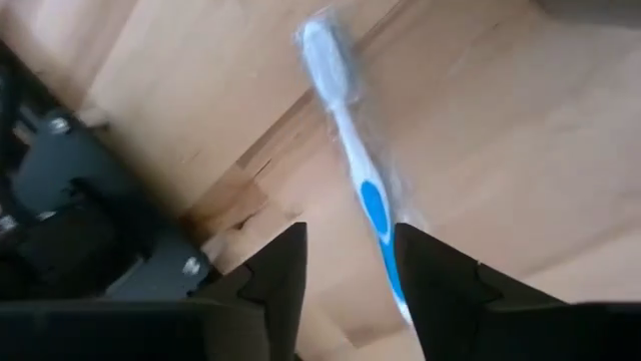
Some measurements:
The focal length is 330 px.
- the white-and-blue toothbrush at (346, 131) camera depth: 6 in
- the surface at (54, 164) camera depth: 8 in
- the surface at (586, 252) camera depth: 6 in
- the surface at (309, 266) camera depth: 8 in
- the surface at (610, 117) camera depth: 5 in
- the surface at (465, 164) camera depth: 6 in
